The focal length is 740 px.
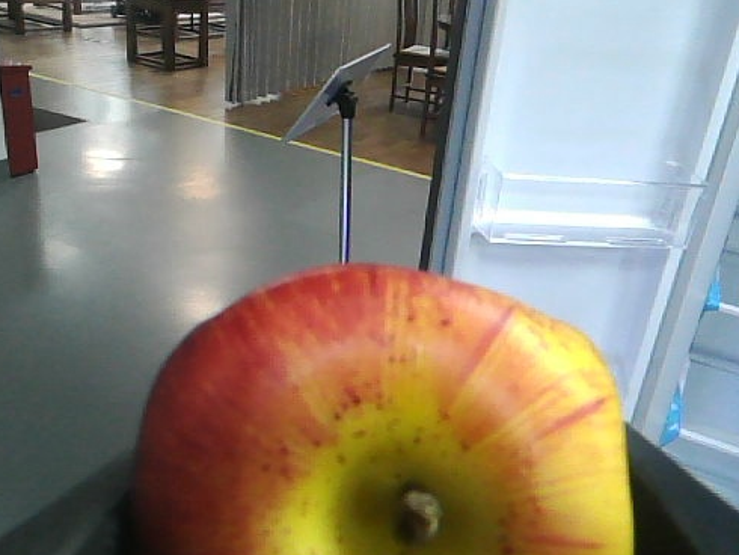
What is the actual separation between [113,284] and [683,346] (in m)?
2.416

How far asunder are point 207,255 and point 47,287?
0.659m

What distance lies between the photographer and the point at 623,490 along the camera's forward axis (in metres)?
0.091

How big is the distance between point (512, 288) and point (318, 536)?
0.929m

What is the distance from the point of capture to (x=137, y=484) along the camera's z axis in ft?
0.307

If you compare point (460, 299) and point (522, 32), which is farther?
point (522, 32)

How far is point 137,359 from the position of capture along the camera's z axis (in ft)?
8.330

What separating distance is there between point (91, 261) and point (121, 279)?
8.62 inches

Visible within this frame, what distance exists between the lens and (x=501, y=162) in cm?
92.1

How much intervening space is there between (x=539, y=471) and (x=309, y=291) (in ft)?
0.117

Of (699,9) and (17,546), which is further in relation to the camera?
(699,9)

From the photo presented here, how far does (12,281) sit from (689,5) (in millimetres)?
2735

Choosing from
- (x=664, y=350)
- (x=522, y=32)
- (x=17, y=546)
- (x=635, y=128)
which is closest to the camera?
(x=17, y=546)

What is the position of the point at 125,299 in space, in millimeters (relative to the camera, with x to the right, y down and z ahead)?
(-933, 84, 2909)

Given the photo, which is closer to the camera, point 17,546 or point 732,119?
point 17,546

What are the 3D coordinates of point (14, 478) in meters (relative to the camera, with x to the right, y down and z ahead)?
(-0.924, 0.526, 1.992)

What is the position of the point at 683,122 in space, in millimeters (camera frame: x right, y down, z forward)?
(397, -196, 934)

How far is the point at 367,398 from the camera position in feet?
0.293

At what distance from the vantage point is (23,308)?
277.3cm

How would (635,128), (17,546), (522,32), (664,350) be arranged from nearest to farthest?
(17,546), (522,32), (635,128), (664,350)

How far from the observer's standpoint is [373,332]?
0.091 meters

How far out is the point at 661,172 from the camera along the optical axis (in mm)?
957

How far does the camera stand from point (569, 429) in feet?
0.294
